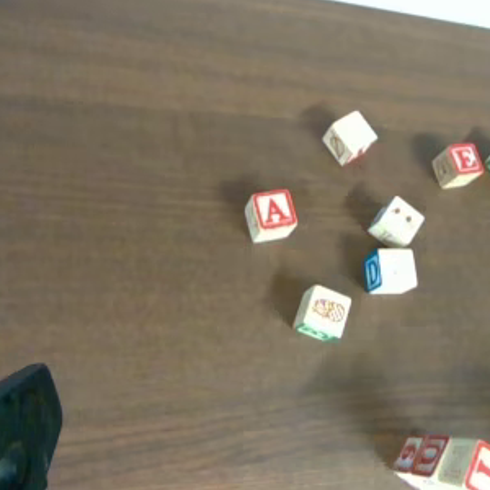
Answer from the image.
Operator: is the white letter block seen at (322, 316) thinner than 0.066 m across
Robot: Yes
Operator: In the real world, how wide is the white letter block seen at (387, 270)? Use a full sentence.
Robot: In reality, the white letter block seen at (387, 270) is 0.039 m wide.
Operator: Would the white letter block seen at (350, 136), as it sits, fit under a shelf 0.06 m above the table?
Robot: Yes
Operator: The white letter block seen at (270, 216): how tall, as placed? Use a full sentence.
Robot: The white letter block seen at (270, 216) rises 0.032 m from the table.
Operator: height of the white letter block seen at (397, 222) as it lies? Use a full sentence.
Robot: In this pose, the height of the white letter block seen at (397, 222) is 0.032 m.
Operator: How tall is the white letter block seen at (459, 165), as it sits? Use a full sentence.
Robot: The white letter block seen at (459, 165) stands 0.032 m high.
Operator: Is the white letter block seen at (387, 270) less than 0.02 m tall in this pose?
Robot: No
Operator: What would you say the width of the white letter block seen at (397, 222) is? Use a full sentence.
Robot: In reality, the white letter block seen at (397, 222) is 0.035 m wide.
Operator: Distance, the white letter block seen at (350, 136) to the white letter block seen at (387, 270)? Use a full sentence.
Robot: The Euclidean distance from the white letter block seen at (350, 136) to the white letter block seen at (387, 270) measures 0.120 m.
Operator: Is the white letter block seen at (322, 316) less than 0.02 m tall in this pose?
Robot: No
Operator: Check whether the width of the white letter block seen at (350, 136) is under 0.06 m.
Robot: Yes
